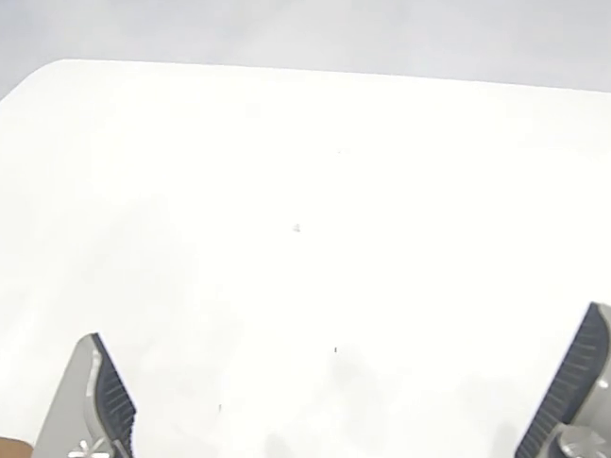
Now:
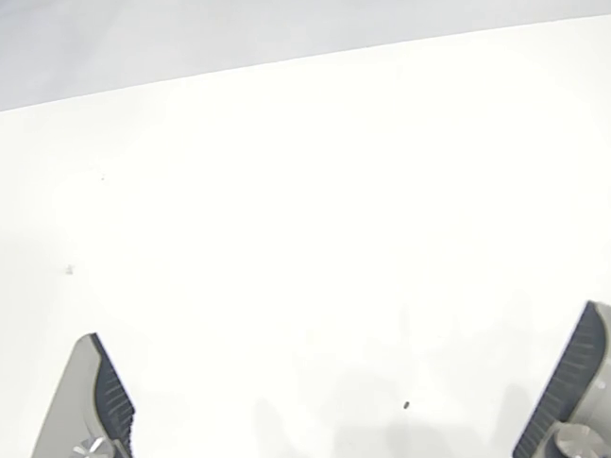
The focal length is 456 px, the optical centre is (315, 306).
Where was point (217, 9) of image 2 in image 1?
[384, 23]
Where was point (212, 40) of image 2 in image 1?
[371, 50]
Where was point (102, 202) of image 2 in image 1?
[337, 172]
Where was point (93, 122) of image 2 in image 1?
[331, 96]
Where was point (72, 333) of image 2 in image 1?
[293, 286]
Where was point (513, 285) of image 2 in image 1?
out of view
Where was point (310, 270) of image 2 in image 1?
[567, 293]
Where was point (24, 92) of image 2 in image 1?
[180, 55]
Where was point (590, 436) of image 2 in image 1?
on the gripper
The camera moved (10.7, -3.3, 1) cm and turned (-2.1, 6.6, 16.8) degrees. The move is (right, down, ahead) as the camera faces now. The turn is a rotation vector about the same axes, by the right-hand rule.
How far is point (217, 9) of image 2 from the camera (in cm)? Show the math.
In image 1: (384, 23)
Lens distortion: too large to triangulate
Estimated depth ≈ 174.4 cm
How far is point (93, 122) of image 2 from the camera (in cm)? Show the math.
In image 1: (331, 96)
Lens distortion: too large to triangulate
Estimated depth ≈ 39.3 cm
